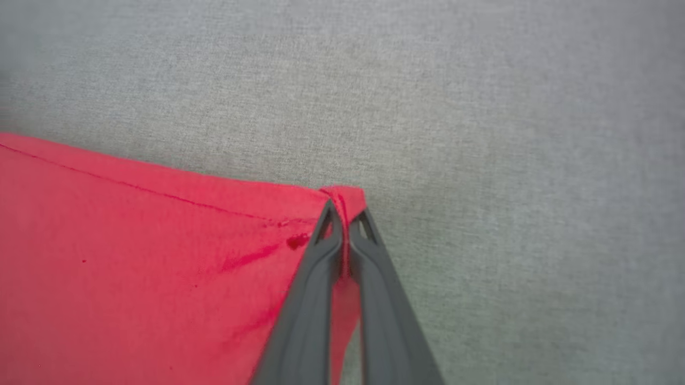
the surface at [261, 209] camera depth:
14.6 cm
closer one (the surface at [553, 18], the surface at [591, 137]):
the surface at [591, 137]
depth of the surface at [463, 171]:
14.9 cm
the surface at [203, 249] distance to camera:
14.6 cm
